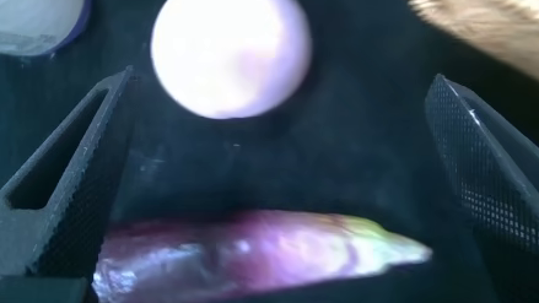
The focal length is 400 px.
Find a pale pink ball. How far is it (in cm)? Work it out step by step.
Location: (232, 44)
Edges: (151, 43), (311, 43)
Apparent span = 311 − 151 = 160 px
Actual span ≈ 6.8 cm
Depth = focal length × actual span ÷ apparent span = 400 × 6.8 ÷ 160 = 17.0 cm
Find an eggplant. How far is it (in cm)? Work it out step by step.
Location: (172, 263)
Edges: (255, 211), (263, 291)
Apparent span = √((263 − 255)² + (291 − 211)²) = 80 px
Actual span ≈ 3.5 cm
Depth = focal length × actual span ÷ apparent span = 400 × 3.5 ÷ 80 = 17.5 cm
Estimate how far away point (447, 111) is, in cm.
11.3
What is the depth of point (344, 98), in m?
0.197
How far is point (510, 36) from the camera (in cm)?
15.1
